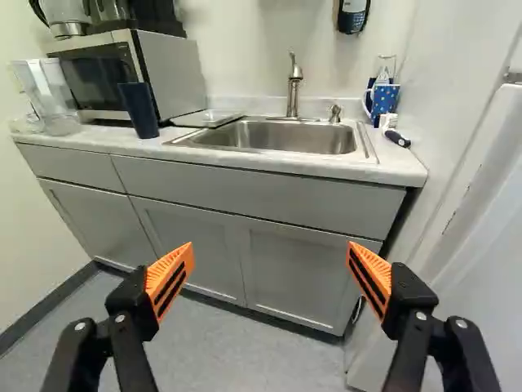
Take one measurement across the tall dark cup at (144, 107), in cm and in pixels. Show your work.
Physical size ≈ 8.3 cm
Edge pixels: (129, 113), (154, 104)
Size in the image = √((154 - 129)² + (113 - 104)²) = 27 px
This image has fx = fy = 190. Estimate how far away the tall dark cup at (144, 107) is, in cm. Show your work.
Distance from the camera = focal length · physical size / size in the image = 190 · 8.3 / 27 = 58.4 cm
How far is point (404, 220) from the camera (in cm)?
48.4
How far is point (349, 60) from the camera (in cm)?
82.4
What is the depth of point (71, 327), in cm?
9.9
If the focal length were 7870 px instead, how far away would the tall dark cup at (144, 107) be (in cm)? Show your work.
Distance from the camera = focal length · physical size / size in the image = 7870 · 8.3 / 27 = 2419.3 cm
